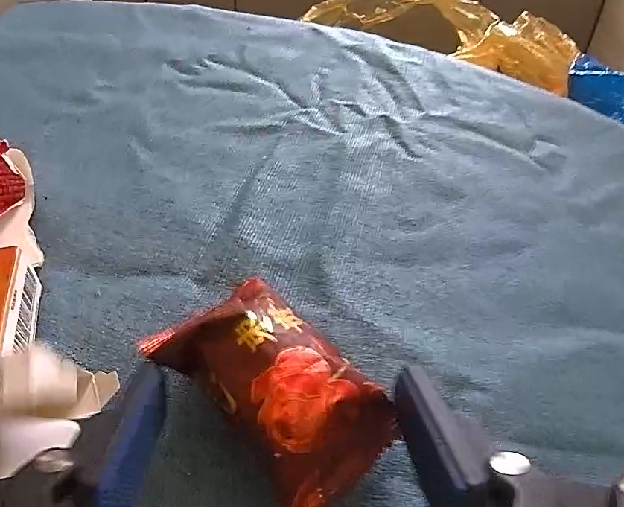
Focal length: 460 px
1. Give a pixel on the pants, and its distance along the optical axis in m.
not found
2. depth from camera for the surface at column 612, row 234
0.194 metres
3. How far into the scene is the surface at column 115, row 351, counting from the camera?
0.140 metres
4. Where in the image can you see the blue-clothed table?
column 435, row 199
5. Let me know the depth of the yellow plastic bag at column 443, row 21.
0.639 metres
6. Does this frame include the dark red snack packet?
yes
